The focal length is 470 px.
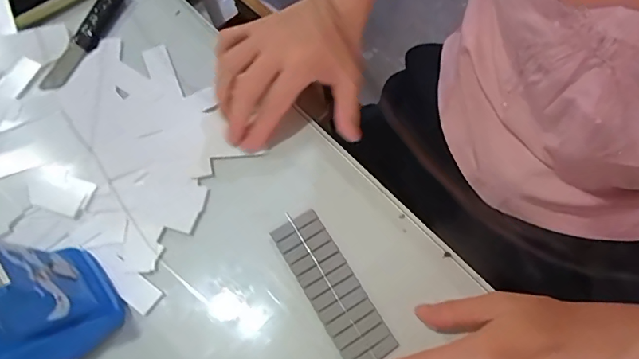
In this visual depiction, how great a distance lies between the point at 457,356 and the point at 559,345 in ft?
0.21

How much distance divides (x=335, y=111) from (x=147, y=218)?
0.17m

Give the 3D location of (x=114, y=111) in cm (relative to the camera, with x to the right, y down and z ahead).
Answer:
(-17.5, -5.8, 43.1)

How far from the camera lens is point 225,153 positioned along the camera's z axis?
1.335 ft

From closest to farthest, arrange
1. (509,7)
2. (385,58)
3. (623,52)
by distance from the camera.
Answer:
(623,52) < (509,7) < (385,58)

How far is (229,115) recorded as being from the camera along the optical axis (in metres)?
0.39

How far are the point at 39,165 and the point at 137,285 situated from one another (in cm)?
14.0

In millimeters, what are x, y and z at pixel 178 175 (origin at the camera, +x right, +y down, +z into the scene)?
(-114, -2, 400)

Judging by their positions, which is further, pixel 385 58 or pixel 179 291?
pixel 385 58

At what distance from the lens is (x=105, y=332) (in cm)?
34.9

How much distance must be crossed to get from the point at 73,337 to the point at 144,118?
0.19m

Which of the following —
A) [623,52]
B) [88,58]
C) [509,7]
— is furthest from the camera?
[88,58]

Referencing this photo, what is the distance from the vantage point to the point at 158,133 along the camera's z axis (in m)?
0.42

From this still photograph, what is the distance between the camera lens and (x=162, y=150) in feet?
1.35

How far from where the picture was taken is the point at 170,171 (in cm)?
40.1

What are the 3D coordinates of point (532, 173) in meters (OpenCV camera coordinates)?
(0.190, -0.006, 0.401)

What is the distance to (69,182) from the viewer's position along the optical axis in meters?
0.40

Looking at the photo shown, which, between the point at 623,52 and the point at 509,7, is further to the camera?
the point at 509,7

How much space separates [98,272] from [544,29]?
1.169 feet

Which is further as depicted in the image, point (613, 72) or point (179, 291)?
point (179, 291)

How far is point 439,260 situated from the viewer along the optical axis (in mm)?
353

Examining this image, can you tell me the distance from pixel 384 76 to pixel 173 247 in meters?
0.35

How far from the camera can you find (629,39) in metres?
0.25
